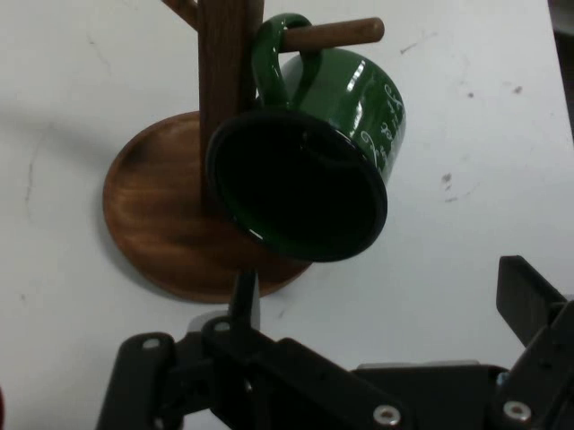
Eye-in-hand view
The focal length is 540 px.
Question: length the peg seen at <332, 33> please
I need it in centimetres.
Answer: 4.4 centimetres.

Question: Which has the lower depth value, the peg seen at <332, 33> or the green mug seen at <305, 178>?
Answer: The peg.

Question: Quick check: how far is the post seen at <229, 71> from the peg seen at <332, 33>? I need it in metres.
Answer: 0.047 metres.

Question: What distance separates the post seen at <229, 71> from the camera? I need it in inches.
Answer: 9.3 inches.

